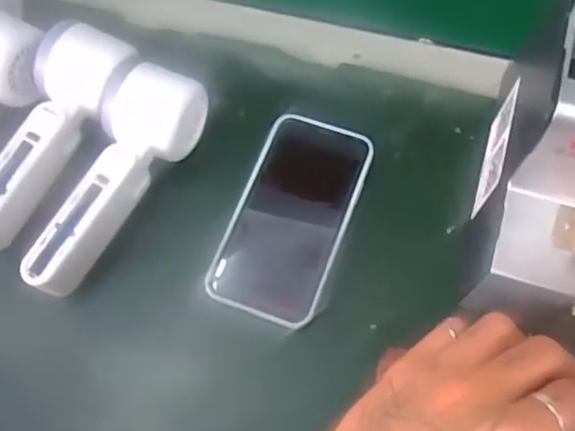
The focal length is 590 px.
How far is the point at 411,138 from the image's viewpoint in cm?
42.5

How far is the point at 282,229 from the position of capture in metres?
0.393

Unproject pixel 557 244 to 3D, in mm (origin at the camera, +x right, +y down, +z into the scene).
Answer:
(143, 16, 313)

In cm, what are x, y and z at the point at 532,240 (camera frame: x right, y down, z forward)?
(13.2, 1.3, 31.7)

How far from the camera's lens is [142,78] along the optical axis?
1.245ft

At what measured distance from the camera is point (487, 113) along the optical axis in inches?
16.76

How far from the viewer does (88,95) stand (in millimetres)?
408

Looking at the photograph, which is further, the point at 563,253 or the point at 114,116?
the point at 114,116

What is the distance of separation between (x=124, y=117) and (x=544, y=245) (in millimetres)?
265

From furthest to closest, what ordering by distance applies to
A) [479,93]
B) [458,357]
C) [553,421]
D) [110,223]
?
[479,93] → [110,223] → [458,357] → [553,421]

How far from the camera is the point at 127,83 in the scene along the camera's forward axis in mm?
379

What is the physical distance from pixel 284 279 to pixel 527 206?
15.3cm

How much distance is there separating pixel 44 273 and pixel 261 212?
5.48 inches

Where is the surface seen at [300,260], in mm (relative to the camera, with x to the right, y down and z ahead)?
(9, 29, 386)

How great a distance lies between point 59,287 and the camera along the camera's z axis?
368mm

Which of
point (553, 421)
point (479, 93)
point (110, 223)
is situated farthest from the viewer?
point (479, 93)

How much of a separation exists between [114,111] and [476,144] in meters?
0.253

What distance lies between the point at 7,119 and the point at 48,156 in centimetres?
6.4

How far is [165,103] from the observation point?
1.271ft

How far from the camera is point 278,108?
1.435 feet

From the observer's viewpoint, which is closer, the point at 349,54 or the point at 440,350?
the point at 440,350

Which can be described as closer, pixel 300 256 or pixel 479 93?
pixel 300 256

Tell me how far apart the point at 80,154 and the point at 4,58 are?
0.080 m
